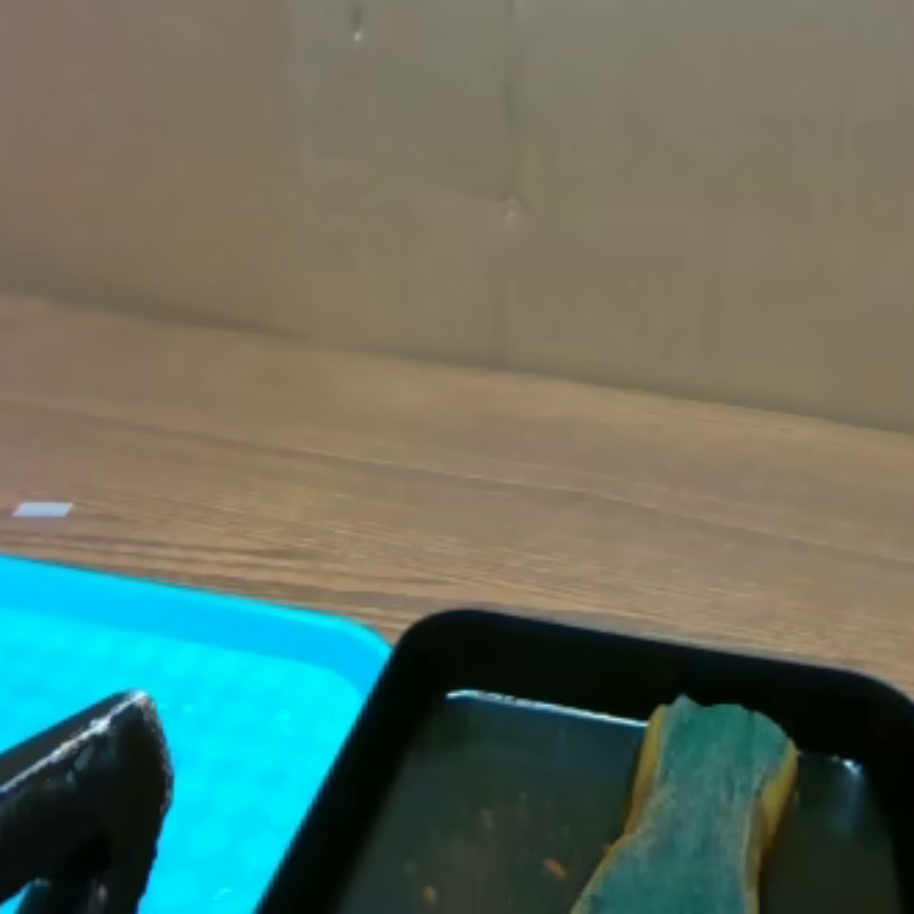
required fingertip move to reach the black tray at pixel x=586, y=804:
0.3 cm to the left; 17.8 cm down; 15.1 cm forward
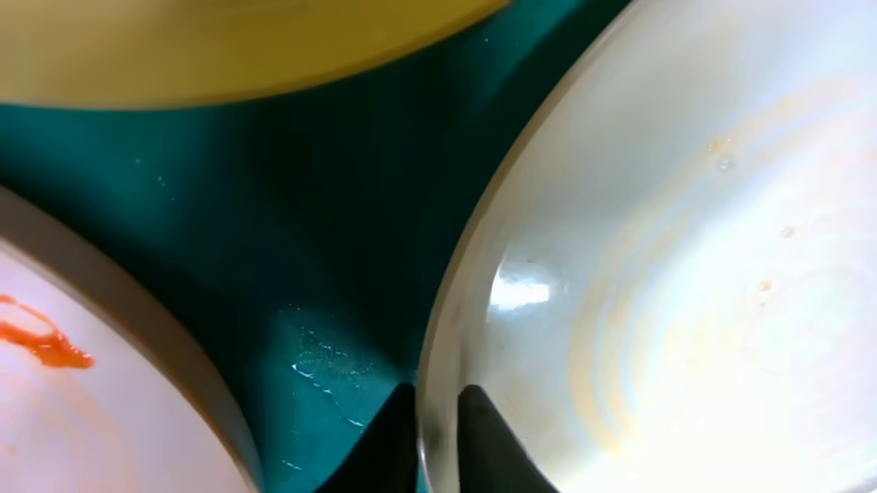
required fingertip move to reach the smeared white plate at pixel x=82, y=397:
7.2 cm to the left; 0.5 cm up; 0.3 cm back
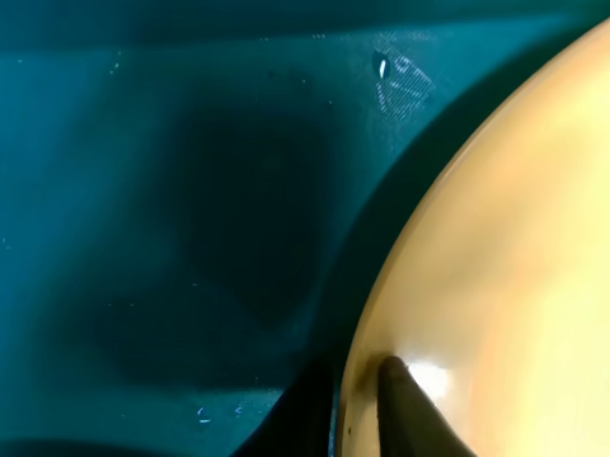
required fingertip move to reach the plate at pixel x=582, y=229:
5.6 cm to the right; 2.9 cm up; 1.8 cm forward
